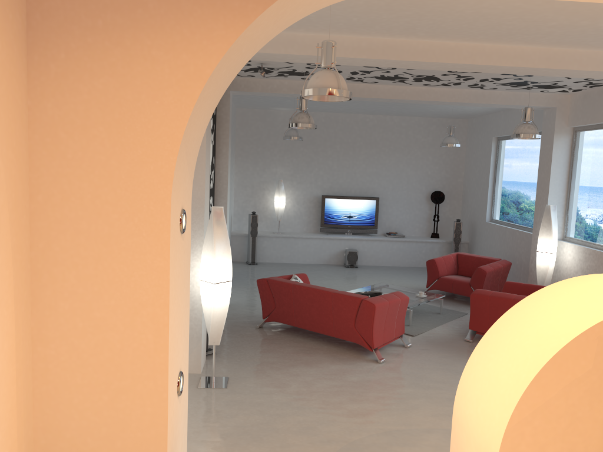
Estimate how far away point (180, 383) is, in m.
2.231
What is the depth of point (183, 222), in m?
2.152
